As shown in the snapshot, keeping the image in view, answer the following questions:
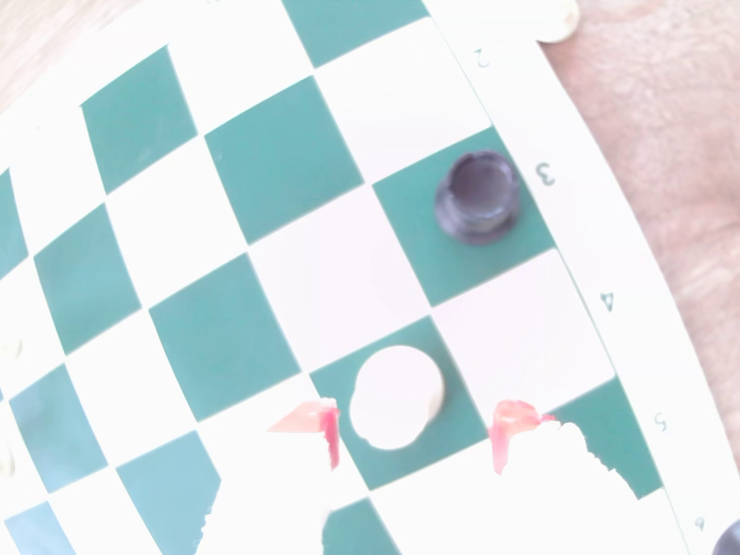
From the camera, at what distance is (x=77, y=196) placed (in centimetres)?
18.3

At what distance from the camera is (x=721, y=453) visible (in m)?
0.153

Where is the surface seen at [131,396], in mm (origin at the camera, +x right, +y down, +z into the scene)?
(-74, 36, 177)

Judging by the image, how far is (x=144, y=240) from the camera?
0.585 ft

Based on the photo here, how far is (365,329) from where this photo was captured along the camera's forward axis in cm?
16.8

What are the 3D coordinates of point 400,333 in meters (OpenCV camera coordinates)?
(0.008, 0.015, 0.167)

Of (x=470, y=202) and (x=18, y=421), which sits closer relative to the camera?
(x=470, y=202)

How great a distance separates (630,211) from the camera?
160 mm

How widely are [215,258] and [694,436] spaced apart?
14.5cm

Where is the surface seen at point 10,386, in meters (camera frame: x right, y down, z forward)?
(-0.131, 0.037, 0.185)

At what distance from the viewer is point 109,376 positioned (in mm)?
178

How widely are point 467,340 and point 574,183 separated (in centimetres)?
5.1

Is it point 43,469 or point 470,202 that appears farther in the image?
point 43,469

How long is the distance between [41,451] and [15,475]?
0.021m

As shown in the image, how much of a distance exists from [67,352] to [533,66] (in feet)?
0.550

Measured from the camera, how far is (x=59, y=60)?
0.615ft

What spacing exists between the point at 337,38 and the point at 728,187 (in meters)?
0.122

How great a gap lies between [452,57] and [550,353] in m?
0.086

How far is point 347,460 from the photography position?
168 mm

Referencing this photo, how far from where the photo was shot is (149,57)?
181 millimetres
